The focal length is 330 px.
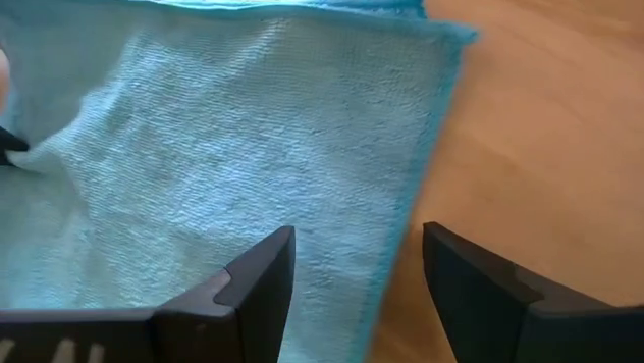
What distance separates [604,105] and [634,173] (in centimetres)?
1.9

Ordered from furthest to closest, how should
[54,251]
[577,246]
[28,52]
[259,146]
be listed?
[28,52] → [54,251] → [259,146] → [577,246]

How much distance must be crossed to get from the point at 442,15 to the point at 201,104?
0.329 ft

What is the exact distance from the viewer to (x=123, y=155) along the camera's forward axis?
15.2 cm

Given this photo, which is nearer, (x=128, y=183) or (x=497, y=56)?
(x=497, y=56)

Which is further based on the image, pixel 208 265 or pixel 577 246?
pixel 208 265

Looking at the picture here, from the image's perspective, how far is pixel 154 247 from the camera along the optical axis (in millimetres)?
138

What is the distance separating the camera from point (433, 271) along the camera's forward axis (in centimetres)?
9.5

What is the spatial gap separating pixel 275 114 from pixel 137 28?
96mm

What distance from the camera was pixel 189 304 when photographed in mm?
60

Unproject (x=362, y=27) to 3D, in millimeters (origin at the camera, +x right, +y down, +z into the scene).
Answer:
(15, -56, 120)

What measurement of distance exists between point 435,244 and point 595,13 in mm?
78

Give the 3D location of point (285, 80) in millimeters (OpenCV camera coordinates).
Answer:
(-14, -40, 130)

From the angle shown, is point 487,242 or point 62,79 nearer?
point 487,242

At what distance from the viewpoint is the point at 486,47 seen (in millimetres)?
101

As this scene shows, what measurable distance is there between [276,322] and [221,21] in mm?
126

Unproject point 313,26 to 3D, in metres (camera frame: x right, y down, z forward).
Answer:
(-0.003, -0.060, 0.127)

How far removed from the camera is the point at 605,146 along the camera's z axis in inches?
3.38

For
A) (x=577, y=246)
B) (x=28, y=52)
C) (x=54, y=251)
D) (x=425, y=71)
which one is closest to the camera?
(x=577, y=246)

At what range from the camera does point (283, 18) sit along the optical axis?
13.1 cm

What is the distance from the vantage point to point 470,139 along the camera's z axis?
0.329 ft

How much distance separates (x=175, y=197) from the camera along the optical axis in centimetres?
13.9
